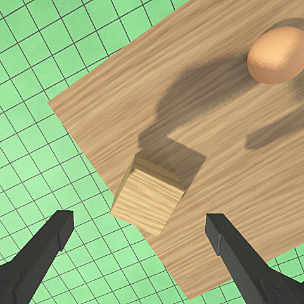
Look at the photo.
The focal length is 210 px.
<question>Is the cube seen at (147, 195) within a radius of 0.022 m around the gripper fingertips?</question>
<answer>nope</answer>
